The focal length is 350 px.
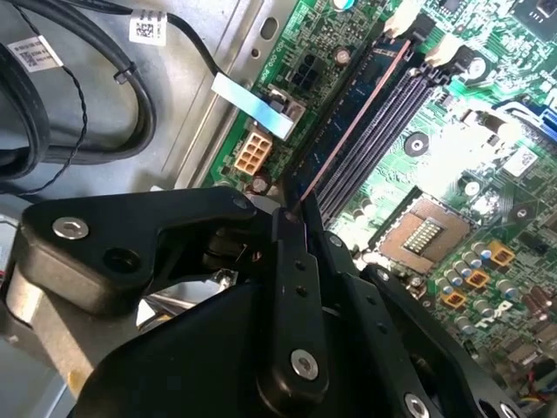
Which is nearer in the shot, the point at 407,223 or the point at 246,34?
the point at 246,34

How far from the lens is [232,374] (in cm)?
6.3

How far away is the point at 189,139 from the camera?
0.174 meters

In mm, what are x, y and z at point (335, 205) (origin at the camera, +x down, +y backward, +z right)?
(-1, -172, 29)

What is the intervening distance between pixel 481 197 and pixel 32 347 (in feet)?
0.636

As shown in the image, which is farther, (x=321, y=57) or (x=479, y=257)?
(x=479, y=257)

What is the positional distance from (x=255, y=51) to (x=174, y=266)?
0.104 meters

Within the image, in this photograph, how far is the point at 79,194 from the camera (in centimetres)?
18.8

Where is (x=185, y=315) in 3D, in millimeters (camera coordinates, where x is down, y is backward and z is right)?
(22, -72, -19)

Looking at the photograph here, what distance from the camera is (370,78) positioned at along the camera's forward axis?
128mm

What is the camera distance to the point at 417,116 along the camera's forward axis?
0.517ft

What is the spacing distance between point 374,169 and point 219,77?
0.278 feet

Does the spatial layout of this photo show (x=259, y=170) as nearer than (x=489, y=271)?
Yes

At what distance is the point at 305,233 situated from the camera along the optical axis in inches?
4.76

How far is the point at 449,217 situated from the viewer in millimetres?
182

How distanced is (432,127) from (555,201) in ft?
0.280

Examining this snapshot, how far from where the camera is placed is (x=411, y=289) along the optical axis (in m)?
0.203

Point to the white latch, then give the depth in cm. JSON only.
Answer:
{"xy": [404, 18], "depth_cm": 12.3}
